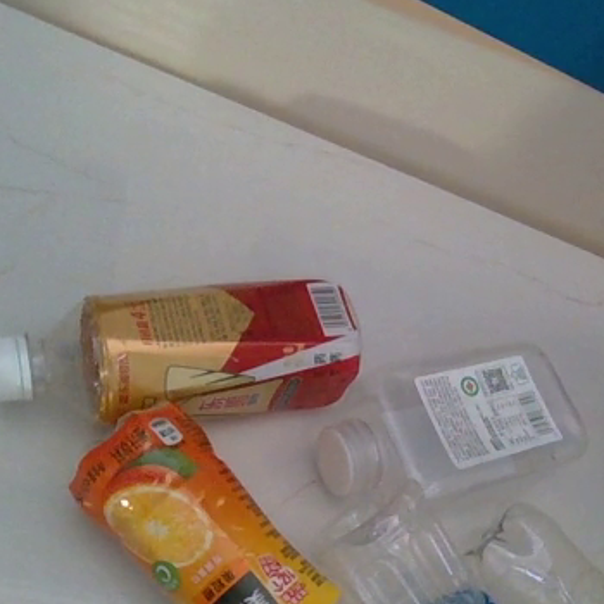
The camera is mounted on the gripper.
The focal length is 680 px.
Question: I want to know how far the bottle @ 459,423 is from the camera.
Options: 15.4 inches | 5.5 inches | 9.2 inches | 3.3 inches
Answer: 15.4 inches

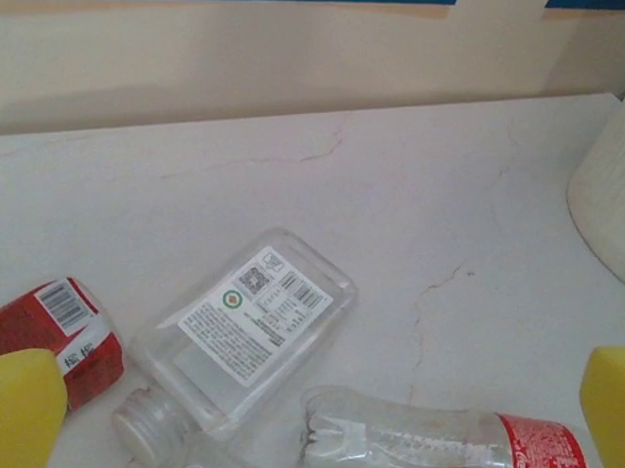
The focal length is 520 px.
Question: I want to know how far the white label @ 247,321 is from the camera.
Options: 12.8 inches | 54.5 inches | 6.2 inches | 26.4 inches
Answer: 12.8 inches

